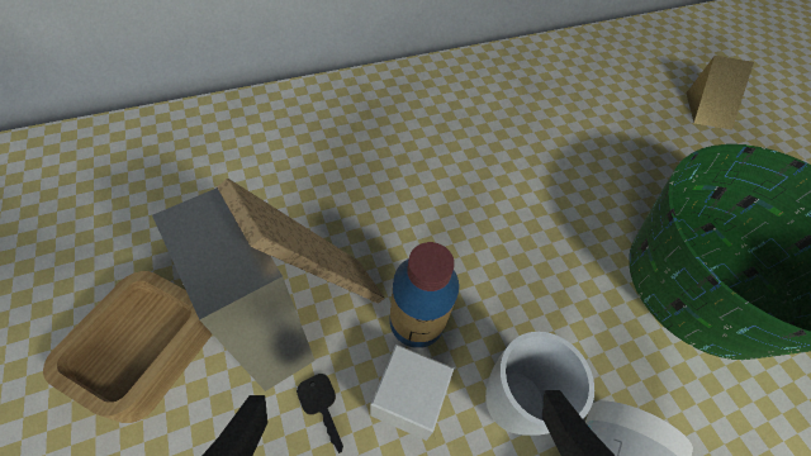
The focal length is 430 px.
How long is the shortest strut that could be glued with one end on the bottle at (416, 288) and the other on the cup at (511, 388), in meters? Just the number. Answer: 0.046
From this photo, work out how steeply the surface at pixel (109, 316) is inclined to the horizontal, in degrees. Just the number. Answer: 89
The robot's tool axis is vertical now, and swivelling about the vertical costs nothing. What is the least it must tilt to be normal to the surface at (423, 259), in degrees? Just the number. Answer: 0
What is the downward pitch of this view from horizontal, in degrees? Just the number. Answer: 57
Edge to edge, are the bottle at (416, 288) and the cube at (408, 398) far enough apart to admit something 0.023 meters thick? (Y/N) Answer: N
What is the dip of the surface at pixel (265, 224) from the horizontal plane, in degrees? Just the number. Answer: 65
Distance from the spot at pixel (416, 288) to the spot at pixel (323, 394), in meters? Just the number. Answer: 0.118
